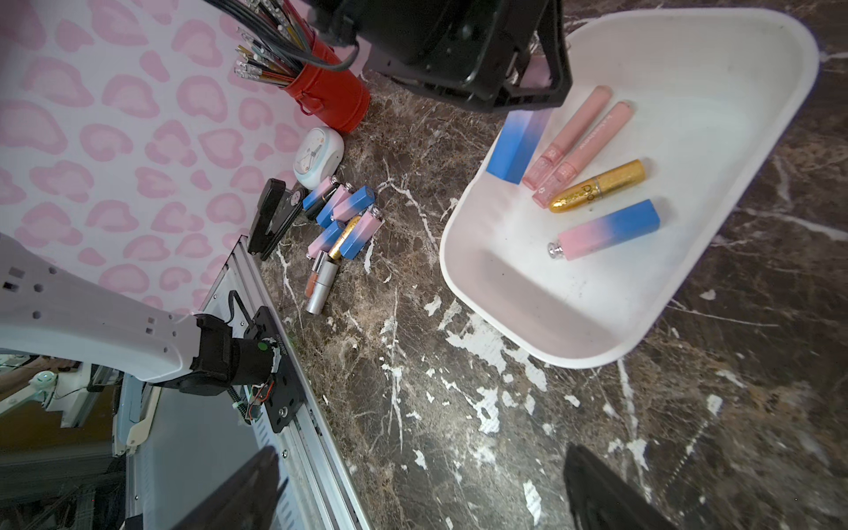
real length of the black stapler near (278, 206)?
0.131 meters.
